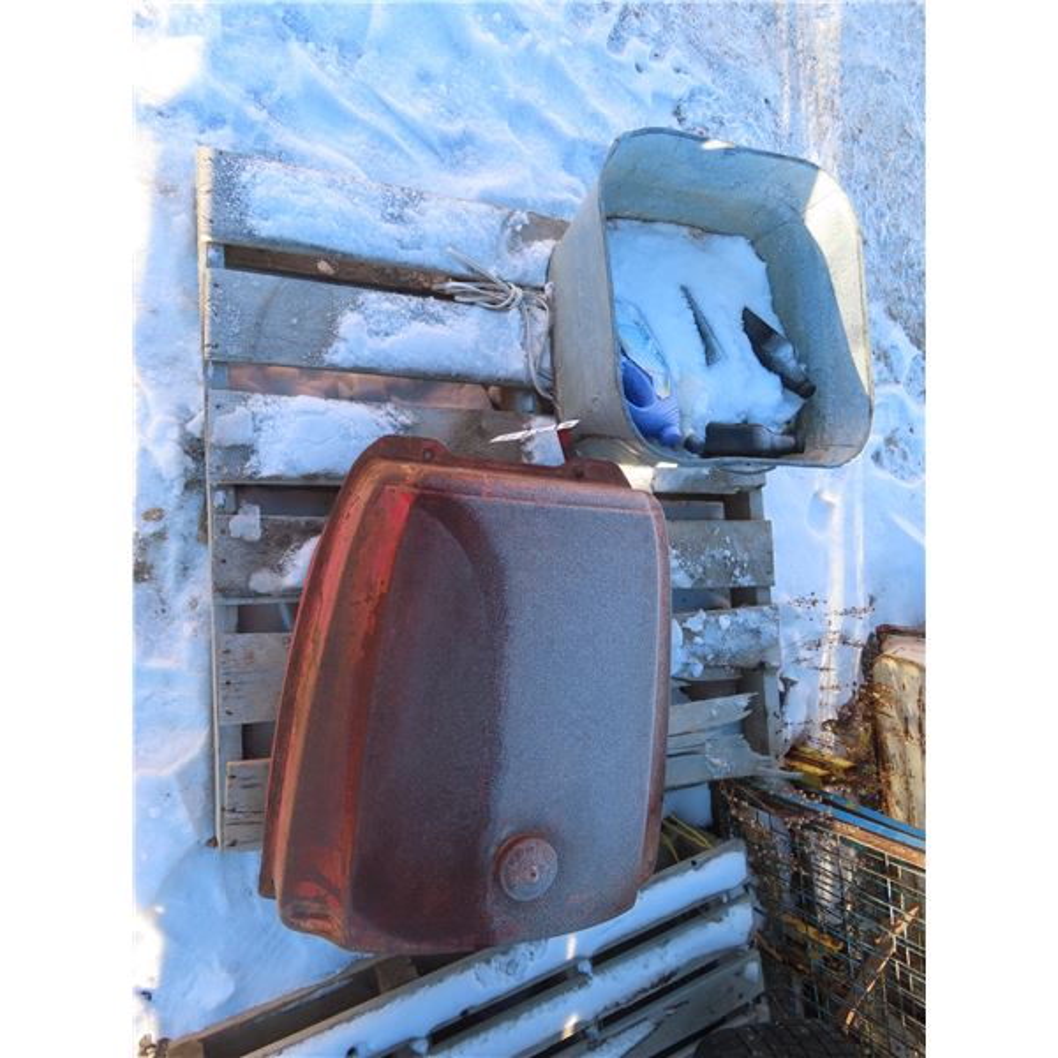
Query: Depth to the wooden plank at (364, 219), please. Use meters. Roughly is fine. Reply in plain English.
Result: Relative to the camera, the wooden plank at (364, 219) sits at a depth of 1.7 m.
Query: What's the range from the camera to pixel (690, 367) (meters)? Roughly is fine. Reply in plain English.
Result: In this image, the depth of pixel (690, 367) is roughly 1.7 m.
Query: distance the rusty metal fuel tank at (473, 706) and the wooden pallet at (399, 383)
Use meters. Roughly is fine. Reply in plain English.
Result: The real-world distance between the rusty metal fuel tank at (473, 706) and the wooden pallet at (399, 383) is approximately 0.7 m.
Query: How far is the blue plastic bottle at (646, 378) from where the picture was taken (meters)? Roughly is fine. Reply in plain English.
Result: The estimated depth of the blue plastic bottle at (646, 378) from the camera is 1.7 m.
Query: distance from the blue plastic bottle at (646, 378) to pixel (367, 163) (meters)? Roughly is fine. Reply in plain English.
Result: Going straight from the blue plastic bottle at (646, 378) to pixel (367, 163) covers 0.7 m.
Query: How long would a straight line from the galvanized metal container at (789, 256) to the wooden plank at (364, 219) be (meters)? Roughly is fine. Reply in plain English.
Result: Taking depth into account, the galvanized metal container at (789, 256) and the wooden plank at (364, 219) are 0.8 m apart.
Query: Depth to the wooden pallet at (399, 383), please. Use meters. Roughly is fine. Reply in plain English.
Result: From where the picture was taken, the wooden pallet at (399, 383) is about 1.8 m away.
